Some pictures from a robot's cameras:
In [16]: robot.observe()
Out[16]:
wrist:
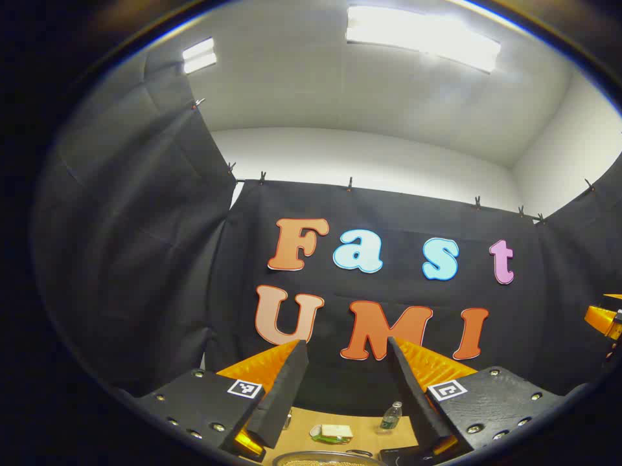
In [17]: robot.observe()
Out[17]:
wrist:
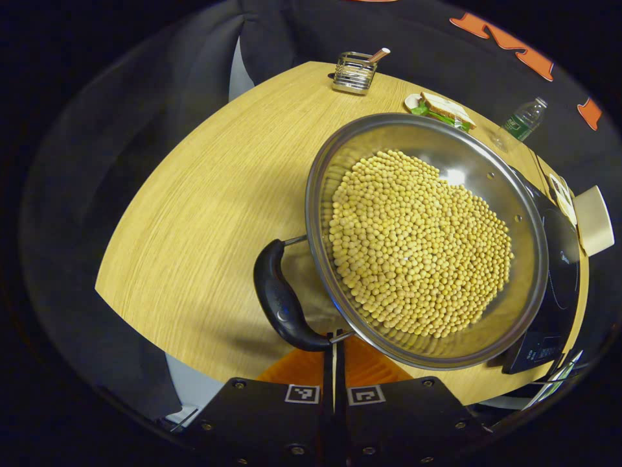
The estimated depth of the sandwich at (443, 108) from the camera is 9.5 inches.
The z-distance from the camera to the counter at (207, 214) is 6.7 inches.
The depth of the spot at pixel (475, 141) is 6.0 inches.
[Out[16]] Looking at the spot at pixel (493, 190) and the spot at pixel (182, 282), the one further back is the spot at pixel (493, 190).
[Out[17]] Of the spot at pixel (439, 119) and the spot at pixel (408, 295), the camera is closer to the spot at pixel (408, 295).
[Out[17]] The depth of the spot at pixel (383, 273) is 5.8 inches.
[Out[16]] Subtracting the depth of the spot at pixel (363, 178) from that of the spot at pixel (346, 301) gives -33.0 inches.
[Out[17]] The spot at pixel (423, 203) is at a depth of 7.0 inches.
